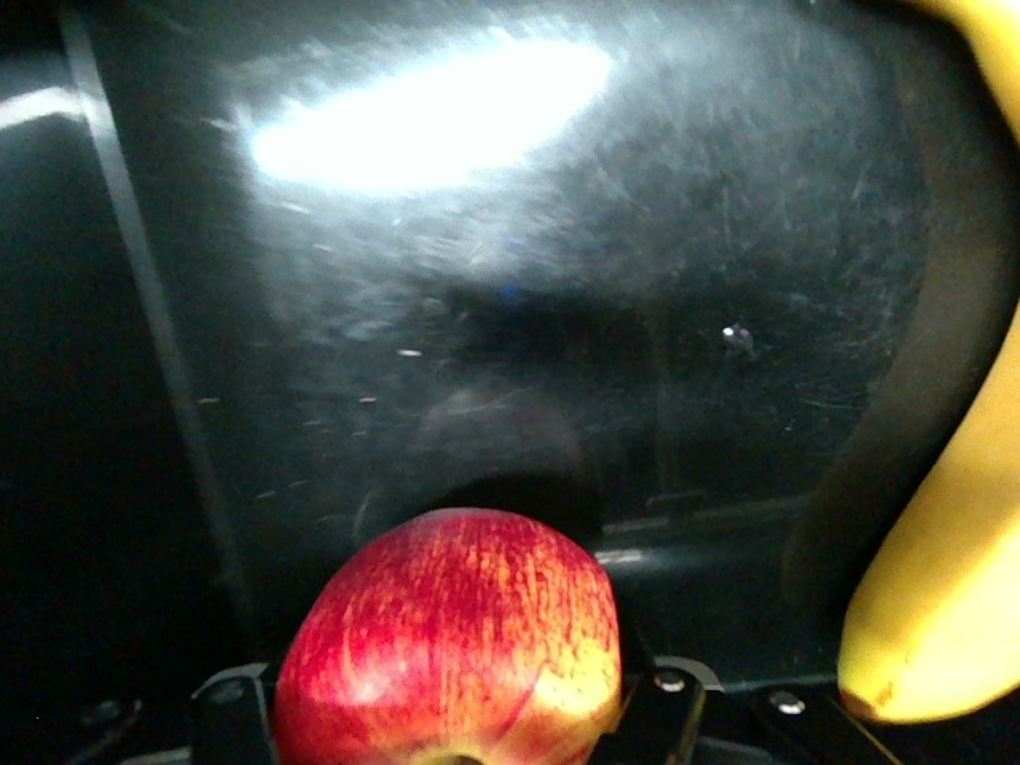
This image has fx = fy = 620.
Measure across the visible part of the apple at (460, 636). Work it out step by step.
True size ≈ 6.0 cm
Endpoints: (295, 636), (619, 636)
Size in pixels = 619 - 295 = 324 px
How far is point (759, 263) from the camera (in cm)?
15.3
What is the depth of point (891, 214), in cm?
14.9
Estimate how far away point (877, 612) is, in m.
0.161
